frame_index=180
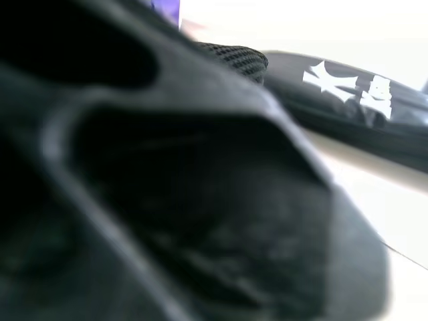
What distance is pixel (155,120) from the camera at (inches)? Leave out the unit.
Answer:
3.5
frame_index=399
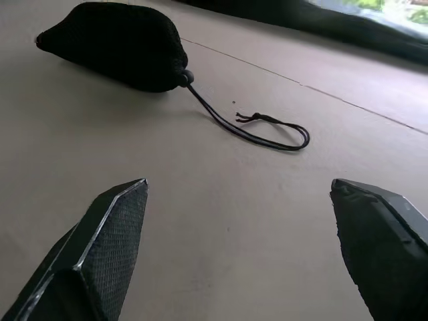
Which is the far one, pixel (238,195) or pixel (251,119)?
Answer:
pixel (251,119)
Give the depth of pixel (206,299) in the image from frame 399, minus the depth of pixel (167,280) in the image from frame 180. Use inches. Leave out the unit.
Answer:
2.2
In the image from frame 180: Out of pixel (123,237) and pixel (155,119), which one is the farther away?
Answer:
pixel (155,119)
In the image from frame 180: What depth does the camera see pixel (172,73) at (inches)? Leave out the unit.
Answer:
3.7
